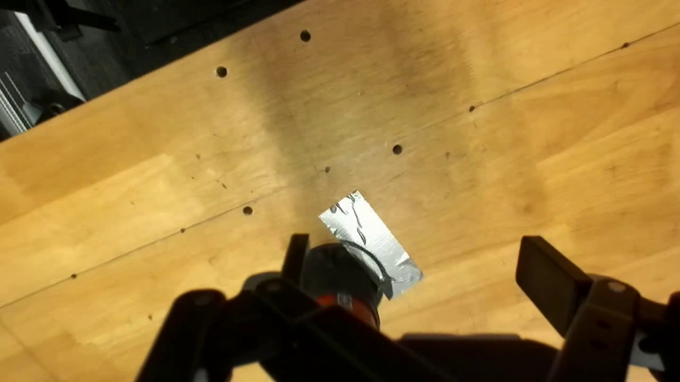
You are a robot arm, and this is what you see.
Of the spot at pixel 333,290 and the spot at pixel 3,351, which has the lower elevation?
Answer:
the spot at pixel 3,351
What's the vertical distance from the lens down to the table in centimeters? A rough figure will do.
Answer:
roughly 36 centimetres
